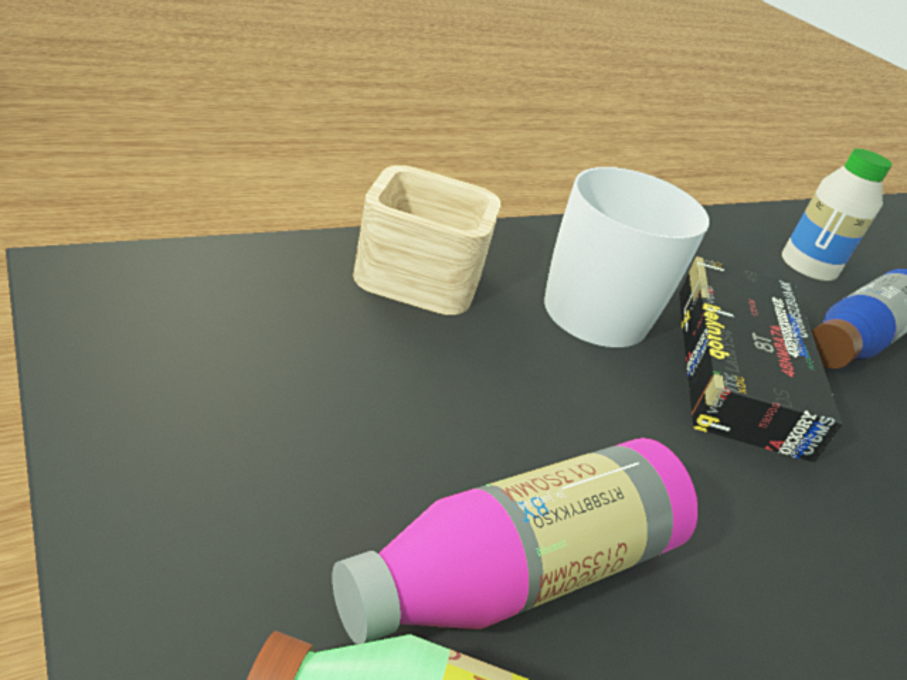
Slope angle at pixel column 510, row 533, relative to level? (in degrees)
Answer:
20°
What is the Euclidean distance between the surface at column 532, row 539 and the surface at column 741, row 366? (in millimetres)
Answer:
210 millimeters
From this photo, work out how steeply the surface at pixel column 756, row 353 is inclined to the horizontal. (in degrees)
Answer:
0°
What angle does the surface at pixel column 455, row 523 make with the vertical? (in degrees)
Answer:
66°
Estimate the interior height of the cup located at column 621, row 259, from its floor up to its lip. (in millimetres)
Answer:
80 millimeters
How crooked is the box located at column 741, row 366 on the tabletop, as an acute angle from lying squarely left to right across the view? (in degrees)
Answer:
79°
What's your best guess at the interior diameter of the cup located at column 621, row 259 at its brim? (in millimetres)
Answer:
80 millimeters
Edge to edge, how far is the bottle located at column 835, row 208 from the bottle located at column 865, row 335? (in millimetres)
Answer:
32 millimeters
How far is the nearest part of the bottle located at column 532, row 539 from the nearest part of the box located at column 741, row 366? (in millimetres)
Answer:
84 millimeters
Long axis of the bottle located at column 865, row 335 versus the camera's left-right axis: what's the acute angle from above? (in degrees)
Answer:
42°
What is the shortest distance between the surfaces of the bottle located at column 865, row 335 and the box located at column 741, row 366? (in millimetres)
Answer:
7 millimeters
